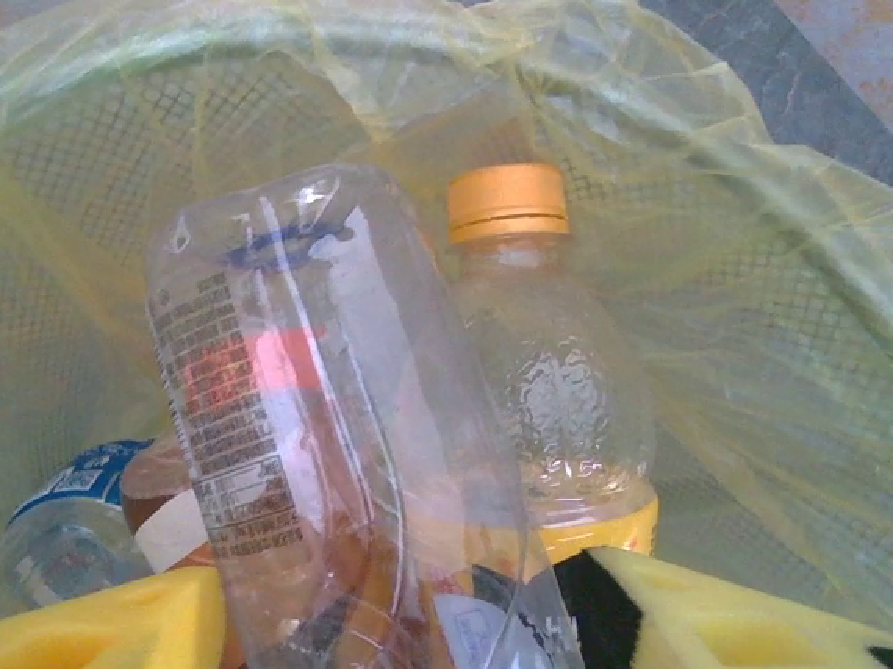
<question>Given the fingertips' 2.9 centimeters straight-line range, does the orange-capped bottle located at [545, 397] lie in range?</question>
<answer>no</answer>
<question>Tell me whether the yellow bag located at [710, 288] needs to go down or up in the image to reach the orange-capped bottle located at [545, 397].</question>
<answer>down</answer>
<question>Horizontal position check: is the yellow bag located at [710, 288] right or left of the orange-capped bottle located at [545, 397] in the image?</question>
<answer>right</answer>
